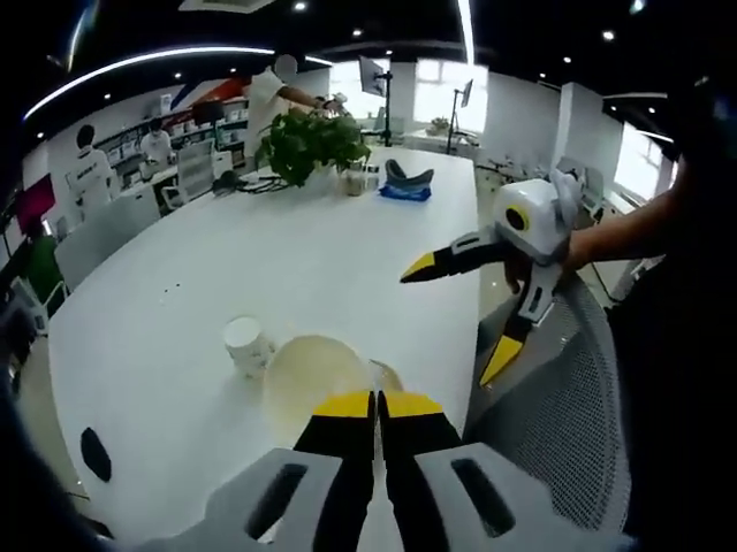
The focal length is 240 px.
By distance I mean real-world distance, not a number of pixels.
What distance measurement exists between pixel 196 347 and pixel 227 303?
110 millimetres

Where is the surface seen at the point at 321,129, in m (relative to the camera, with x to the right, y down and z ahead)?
(-0.167, -0.469, 0.670)

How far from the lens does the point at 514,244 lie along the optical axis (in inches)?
8.85

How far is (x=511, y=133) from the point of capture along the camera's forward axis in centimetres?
400.2

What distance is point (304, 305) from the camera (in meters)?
0.40

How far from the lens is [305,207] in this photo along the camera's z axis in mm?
740

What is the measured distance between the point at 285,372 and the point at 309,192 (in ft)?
2.65

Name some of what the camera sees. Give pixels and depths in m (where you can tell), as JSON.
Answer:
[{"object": "potted plant", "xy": [305, 137], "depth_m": 0.654}, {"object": "grey mesh chair", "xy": [564, 426]}, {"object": "single cup", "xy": [247, 343], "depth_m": 0.234}]

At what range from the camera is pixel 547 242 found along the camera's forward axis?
0.583 ft

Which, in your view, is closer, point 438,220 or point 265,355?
point 265,355

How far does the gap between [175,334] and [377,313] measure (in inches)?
14.57

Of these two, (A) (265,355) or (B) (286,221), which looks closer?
(A) (265,355)

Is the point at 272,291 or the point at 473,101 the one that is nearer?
the point at 272,291

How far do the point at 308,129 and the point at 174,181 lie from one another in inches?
101.41

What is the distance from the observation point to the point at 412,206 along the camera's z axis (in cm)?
75.4

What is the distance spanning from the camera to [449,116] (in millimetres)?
4390

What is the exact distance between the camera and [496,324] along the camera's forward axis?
0.35m

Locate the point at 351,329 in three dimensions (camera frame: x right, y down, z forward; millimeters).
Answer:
(-34, 82, 363)
